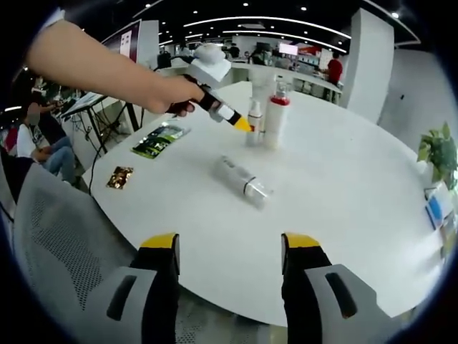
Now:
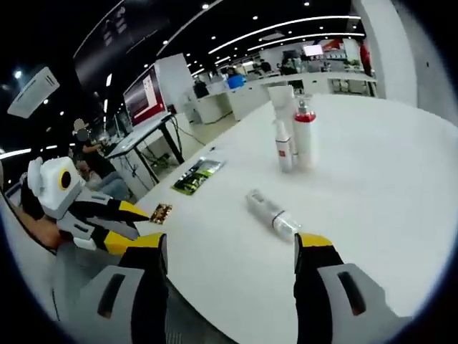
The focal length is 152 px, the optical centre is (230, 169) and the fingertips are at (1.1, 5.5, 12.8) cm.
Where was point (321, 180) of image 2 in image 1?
[285, 160]
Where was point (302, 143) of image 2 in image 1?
[272, 123]
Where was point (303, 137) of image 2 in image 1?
[275, 118]
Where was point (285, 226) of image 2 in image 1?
[256, 192]
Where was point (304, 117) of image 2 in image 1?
[280, 101]
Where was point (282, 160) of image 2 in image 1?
[250, 135]
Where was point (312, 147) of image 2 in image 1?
[280, 129]
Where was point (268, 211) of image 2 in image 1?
[239, 176]
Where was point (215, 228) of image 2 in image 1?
[182, 191]
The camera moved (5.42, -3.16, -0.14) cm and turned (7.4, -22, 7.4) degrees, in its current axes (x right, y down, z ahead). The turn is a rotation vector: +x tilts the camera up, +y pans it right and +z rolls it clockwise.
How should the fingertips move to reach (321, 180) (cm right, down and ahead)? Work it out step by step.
Same point in image 1: (285, 160)
Lens distortion: too large to triangulate
Estimated depth ≈ 27.0 cm
Right of the camera ≈ 18.7 cm
Down from the camera ≈ 2.4 cm
Offset = (right, down, depth) - fingertips = (18.7, 2.4, 27.0) - (1.1, 5.5, 12.8) = (17.6, -3.1, 14.2) cm
Would the fingertips close on that exact spot? no
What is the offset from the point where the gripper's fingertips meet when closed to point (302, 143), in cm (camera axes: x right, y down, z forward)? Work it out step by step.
Same point in image 1: (272, 123)
Lens distortion: too large to triangulate
Estimated depth ≈ 27.3 cm
Right of the camera ≈ 14.2 cm
Down from the camera ≈ -5.0 cm
Offset = (right, down, depth) - fingertips = (14.2, -5.0, 27.3) - (1.1, 5.5, 12.8) = (13.1, -10.5, 14.5) cm
Would the fingertips close on that exact spot? no
